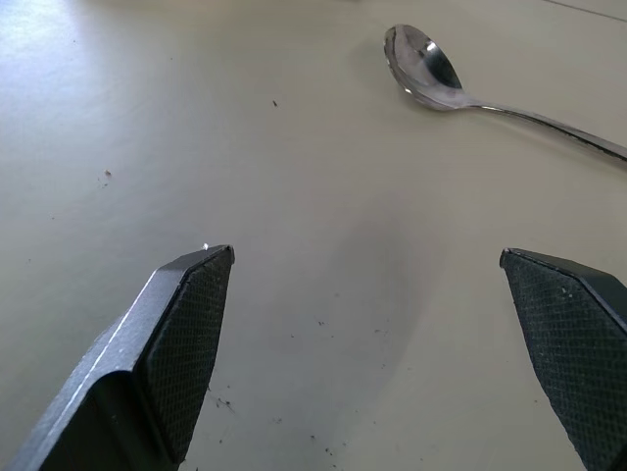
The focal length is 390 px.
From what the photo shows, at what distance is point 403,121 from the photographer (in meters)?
0.182

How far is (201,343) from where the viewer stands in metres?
0.078

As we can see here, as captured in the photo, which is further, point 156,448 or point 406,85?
point 406,85

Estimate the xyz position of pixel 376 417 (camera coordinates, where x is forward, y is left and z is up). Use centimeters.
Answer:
(11.0, -2.0, -5.2)

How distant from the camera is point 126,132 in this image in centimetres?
16.5

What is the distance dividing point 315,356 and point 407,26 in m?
0.176

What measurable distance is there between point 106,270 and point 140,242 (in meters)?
0.014

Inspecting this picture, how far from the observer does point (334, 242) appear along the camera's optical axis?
0.141m

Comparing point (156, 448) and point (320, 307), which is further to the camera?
point (320, 307)

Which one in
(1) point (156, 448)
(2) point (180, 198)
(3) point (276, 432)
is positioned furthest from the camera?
(2) point (180, 198)

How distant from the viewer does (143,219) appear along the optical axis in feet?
0.461

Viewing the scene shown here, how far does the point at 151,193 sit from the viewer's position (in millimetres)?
147

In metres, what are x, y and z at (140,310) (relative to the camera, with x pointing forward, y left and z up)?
(0.067, 0.029, -0.013)

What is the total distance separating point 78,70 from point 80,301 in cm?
12.9

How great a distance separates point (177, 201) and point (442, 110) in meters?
0.131

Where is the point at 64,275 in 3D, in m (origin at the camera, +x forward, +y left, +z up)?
(0.126, 0.080, -0.013)

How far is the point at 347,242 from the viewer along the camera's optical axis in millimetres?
142

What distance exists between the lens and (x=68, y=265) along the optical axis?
0.128 metres

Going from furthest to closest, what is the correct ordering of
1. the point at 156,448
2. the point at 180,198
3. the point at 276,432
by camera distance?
the point at 180,198 → the point at 276,432 → the point at 156,448

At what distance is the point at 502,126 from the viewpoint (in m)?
0.186

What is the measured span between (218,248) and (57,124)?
0.399 feet

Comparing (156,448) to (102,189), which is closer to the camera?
(156,448)

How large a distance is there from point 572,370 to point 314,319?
2.77 inches
